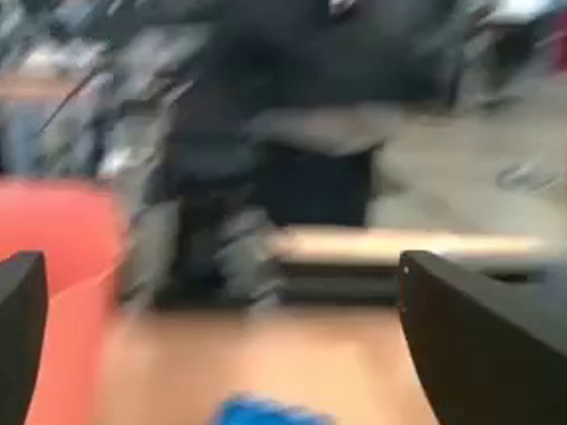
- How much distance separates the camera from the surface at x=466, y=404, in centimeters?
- approx. 9.6 cm
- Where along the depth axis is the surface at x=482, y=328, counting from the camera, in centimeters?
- approx. 9.0 cm
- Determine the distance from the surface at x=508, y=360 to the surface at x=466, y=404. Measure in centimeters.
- approx. 1.3 cm
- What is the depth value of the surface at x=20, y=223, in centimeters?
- approx. 44.1 cm
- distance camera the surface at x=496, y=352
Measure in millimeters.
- approx. 88 mm
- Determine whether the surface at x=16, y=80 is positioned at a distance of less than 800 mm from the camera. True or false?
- false
